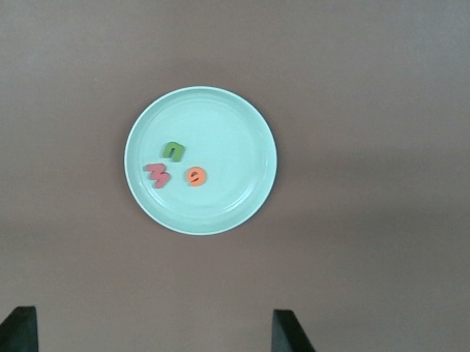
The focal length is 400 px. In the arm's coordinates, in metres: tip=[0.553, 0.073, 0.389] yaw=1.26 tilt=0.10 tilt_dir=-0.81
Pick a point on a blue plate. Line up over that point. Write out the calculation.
Blue plate: at (227, 139)
Where the gripper would land: (188, 157)
Error right in the picture ≈ 0.052 m
Error up in the picture ≈ 0.025 m
Picture right, in the arm's axes = (cos(yaw), sin(yaw)) = (cos(1.26), sin(1.26)) = (0.306, 0.952)
Picture up, in the arm's axes = (-sin(yaw), cos(yaw)) = (-0.952, 0.306)
Move = error right × picture right + error up × picture up = 0.052 × (0.306, 0.952) + 0.025 × (-0.952, 0.306) = (-0.008, 0.057) m
Goal = tip + move = (0.553, 0.073) + (-0.008, 0.057) = (0.545, 0.130) m
Distance to move = √((-0.008)² + 0.057²) = 0.058 m
Already lined up (within 0.02 m)? 0.058 ≥ 0.02, so no
